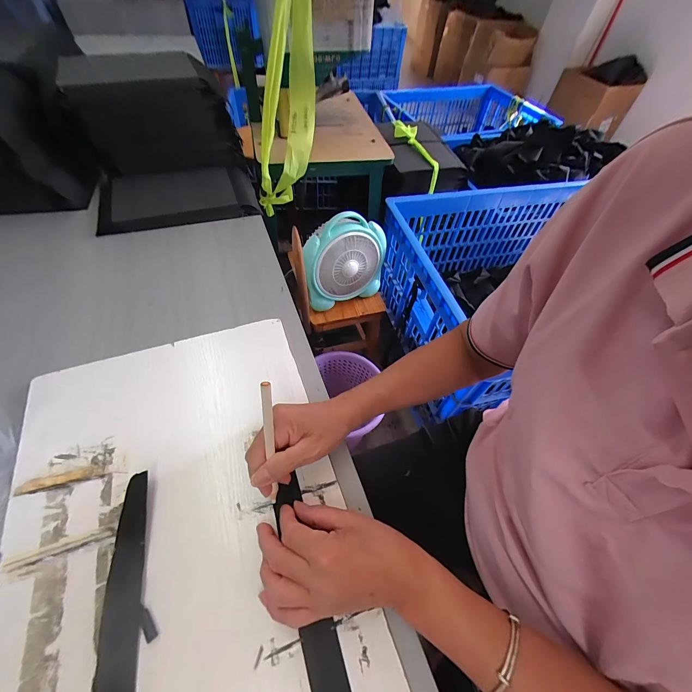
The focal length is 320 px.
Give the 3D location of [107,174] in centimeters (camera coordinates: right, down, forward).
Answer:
(-46.3, -33.3, 62.3)

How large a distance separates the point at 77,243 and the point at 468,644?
745 mm

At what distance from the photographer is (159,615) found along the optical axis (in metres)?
0.278

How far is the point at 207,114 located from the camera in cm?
58.3

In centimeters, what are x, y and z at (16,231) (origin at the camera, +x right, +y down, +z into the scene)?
(-55.0, -19.1, 53.6)

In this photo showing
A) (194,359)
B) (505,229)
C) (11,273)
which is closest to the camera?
(194,359)

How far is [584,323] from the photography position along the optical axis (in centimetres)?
22.4

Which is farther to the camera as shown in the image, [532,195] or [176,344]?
[532,195]

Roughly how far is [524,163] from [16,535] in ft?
5.037

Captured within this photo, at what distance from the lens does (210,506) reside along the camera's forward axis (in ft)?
1.090

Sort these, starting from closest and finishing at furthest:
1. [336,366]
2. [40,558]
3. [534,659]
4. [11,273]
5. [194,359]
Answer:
[534,659] → [40,558] → [194,359] → [11,273] → [336,366]

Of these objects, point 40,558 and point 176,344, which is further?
point 176,344

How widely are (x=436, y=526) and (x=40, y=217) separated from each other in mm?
841

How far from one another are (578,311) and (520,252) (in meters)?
1.197

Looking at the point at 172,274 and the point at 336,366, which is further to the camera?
the point at 336,366

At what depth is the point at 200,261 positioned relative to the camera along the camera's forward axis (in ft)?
1.879

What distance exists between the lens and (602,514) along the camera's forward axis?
0.742 ft

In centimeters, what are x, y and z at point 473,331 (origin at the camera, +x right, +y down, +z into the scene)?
(15.5, -1.8, 39.0)

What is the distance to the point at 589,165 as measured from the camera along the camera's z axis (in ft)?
3.857

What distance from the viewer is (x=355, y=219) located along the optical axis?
782 mm

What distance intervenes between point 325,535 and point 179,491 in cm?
16.9

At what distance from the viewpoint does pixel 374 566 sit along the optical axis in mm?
263

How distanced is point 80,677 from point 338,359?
0.808 metres
